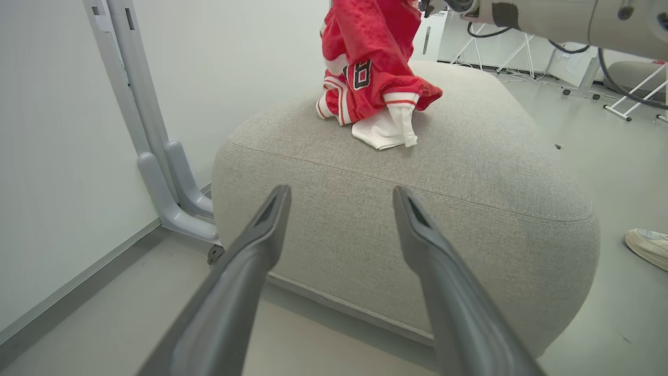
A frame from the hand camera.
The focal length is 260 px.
1. Is pixel (48, 162) at less than 30 centimeters from the camera? Yes or no?
No
2. Which one is more in the foreground, the black-and-white numeral @ (362, 75) or pixel (130, 253)?
Pretty sure it's the black-and-white numeral @ (362, 75).
3. Tell me how much more distant pixel (465, 119) is than pixel (419, 247).
About 31.2 centimeters.
4. Which is more close to camera, pixel (260, 359) or pixel (510, 275)?
Pixel (510, 275) is nearer the lens.
5. camera to pixel (359, 336) distance pls
The camera is 44.8 centimeters from pixel (359, 336).
